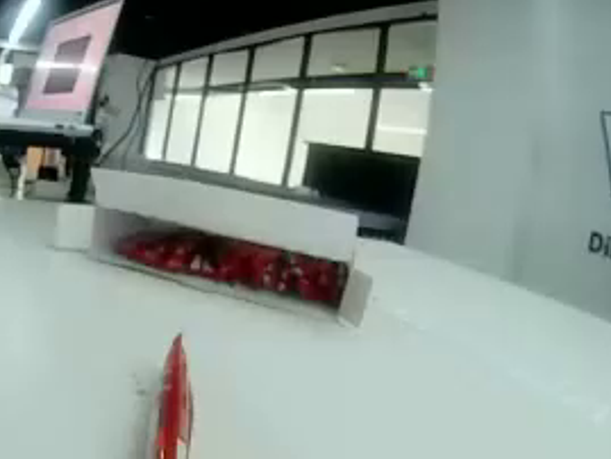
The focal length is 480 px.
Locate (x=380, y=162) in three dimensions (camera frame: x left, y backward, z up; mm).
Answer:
(-535, -3306, 459)

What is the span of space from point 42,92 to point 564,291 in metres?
2.363

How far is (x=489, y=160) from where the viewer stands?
8.130 feet

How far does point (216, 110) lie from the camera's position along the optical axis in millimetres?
4854

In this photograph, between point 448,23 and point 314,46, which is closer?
point 448,23

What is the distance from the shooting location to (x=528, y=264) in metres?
2.307

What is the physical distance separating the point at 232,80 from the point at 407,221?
105.46 inches

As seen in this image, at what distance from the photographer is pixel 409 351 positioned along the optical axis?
0.344 meters

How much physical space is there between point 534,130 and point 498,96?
28.3cm

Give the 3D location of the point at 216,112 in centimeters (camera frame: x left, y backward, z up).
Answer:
(88.9, -485.3, 122.7)

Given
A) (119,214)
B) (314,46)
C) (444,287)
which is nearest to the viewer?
(119,214)

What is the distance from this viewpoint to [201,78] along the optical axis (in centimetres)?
487.1

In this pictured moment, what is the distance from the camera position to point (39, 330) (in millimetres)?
231

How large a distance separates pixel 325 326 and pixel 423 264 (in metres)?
0.545

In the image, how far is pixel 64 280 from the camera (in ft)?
1.094

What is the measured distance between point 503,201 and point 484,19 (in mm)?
1030

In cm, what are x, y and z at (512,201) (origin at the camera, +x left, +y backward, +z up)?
(-111.3, -238.1, 15.2)

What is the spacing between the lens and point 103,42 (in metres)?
0.725

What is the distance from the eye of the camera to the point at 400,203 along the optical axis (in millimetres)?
3135

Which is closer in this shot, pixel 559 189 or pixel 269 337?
pixel 269 337

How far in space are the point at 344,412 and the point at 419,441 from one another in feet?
0.136

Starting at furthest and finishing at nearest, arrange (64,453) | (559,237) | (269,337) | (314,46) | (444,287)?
1. (314,46)
2. (559,237)
3. (444,287)
4. (269,337)
5. (64,453)
